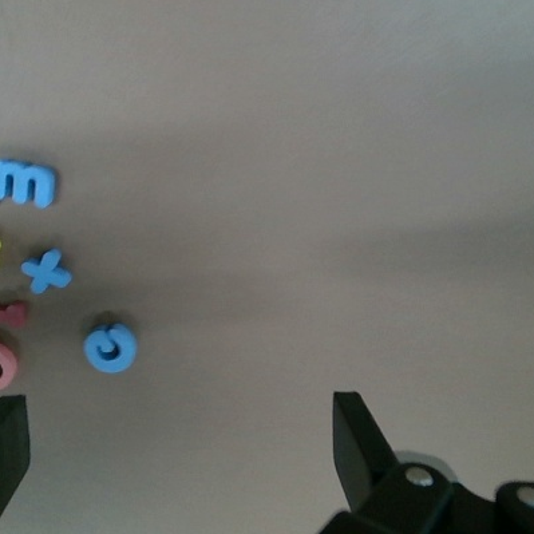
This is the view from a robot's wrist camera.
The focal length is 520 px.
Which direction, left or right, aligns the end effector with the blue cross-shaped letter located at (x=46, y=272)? Left.
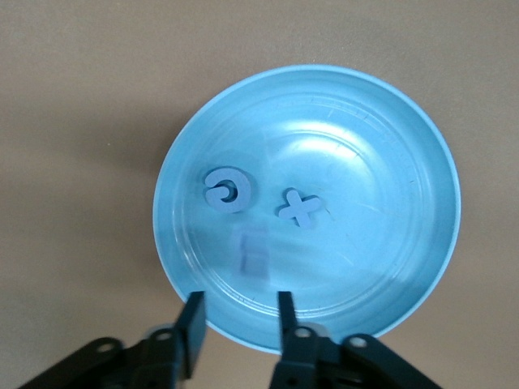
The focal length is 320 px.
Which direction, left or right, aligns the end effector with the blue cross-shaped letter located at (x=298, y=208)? Right.
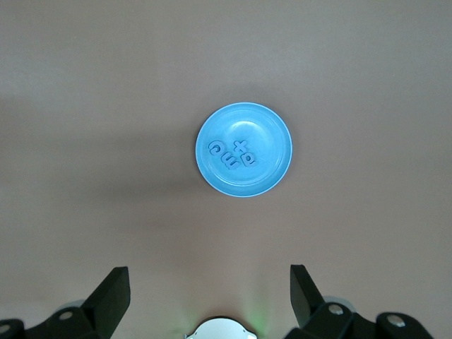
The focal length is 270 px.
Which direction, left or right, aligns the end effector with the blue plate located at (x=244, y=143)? Right.
